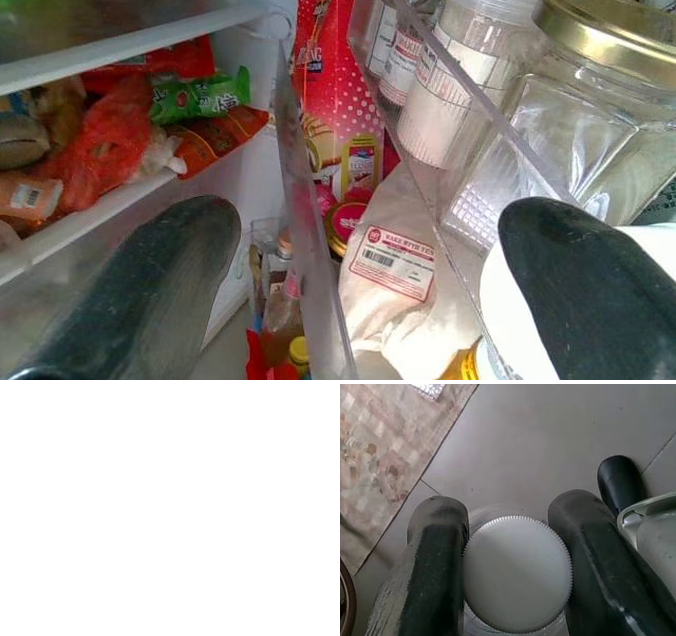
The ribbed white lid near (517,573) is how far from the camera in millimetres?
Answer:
75 mm
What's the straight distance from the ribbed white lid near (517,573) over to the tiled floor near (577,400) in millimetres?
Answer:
562 mm
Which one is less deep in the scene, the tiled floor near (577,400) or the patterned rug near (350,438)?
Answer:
the tiled floor
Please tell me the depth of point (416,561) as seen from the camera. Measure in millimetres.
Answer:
63 mm
